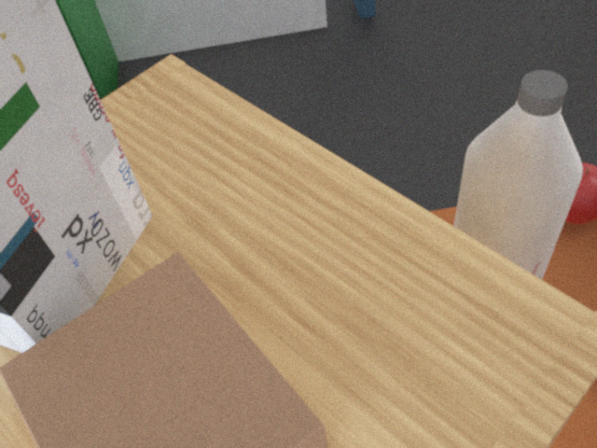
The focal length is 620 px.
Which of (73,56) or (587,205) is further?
(587,205)

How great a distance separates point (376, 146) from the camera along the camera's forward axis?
5.865 ft

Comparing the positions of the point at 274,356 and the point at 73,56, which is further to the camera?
the point at 274,356

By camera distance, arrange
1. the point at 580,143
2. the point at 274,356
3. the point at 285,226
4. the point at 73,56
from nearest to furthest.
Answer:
the point at 73,56
the point at 274,356
the point at 285,226
the point at 580,143

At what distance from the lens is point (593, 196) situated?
0.677 meters

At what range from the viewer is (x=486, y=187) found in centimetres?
46.9

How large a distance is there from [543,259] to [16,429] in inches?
16.47

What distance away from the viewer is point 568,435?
22.84 inches

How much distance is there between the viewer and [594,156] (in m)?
1.684

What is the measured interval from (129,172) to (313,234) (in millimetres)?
107

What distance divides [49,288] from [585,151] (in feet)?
5.533

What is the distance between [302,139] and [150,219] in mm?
108

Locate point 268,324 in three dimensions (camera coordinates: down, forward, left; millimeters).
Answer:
(51, 316, 15)

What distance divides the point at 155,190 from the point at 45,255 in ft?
0.345

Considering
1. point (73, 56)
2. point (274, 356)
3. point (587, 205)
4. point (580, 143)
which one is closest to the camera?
point (73, 56)

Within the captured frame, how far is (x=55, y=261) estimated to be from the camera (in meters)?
0.294

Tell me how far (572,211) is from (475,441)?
489 millimetres

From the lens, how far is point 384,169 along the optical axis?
5.674 feet

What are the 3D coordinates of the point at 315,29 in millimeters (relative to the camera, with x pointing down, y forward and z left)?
(-680, 2162, -60)

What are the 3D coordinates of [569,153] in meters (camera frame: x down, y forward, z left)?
(-0.052, 0.452, -0.198)

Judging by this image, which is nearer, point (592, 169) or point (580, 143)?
point (592, 169)

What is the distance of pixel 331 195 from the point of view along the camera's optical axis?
36.4 centimetres

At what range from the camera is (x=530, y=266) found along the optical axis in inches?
20.63
